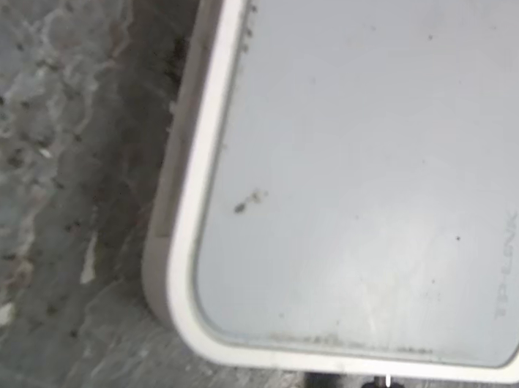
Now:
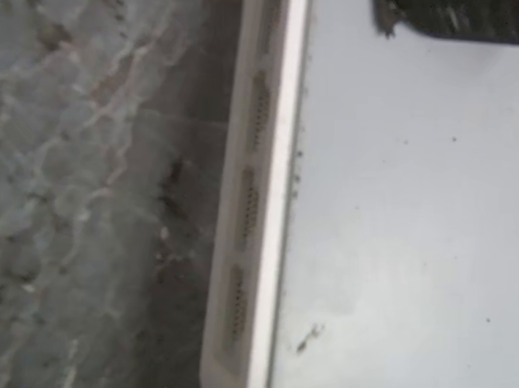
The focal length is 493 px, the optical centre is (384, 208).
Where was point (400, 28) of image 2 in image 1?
moved
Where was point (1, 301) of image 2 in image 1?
[20, 164]
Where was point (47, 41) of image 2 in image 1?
out of view
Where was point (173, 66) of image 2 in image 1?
out of view
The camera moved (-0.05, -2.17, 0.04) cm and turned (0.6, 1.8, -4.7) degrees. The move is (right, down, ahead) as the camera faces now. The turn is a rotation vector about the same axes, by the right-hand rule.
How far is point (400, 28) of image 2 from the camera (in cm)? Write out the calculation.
Match in image 1: it moved, so can't triangulate
Estimated depth ≈ 8.2 cm
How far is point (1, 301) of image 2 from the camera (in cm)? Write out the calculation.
Match in image 1: (20, 164)
Lens distortion: small
With the camera's turn undone = (20, 164) rotated by (-0.6, -1.8, 4.7) degrees = (1, 137)
Disparity in y = 137 − 301 = -164 px
Pixels from centre = 137 − 208 = -71 px
Depth = (focal length × move down − pixels from centre × move ahead) ÷ disparity = (493 × (-2.17) − (-71) × 0.04) ÷ (-164) = (-1069.81 − (-2.84)) ÷ (-164) = -1066.97 ÷ (-164) = 6.5 cm
